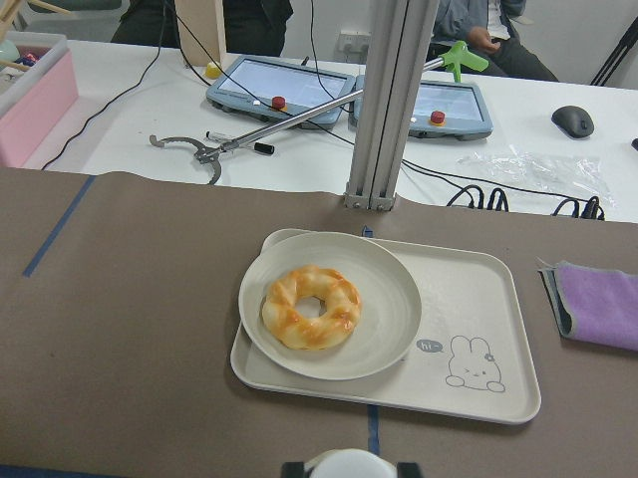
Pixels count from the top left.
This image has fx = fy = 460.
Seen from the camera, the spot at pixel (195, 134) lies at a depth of 37.4 in.
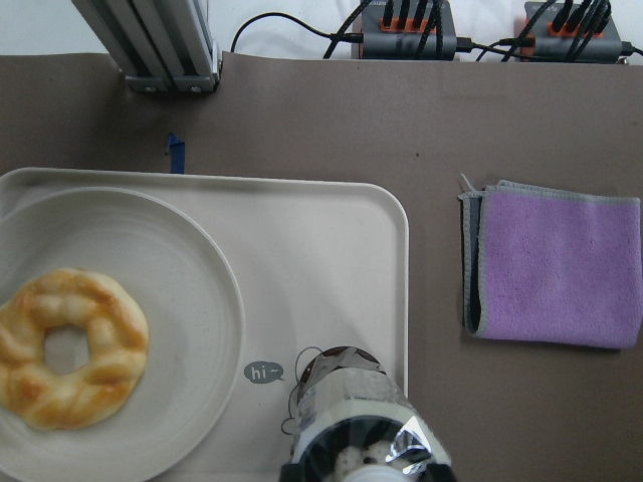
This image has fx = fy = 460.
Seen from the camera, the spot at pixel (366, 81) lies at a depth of 14.6 in.
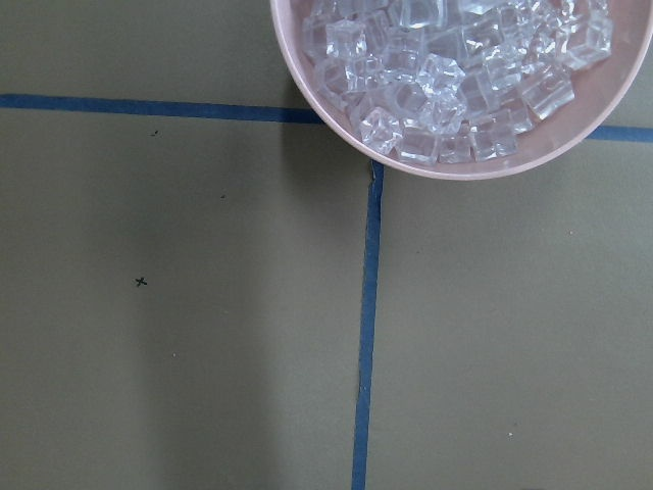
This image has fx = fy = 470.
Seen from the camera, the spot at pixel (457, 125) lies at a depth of 11.2 in.
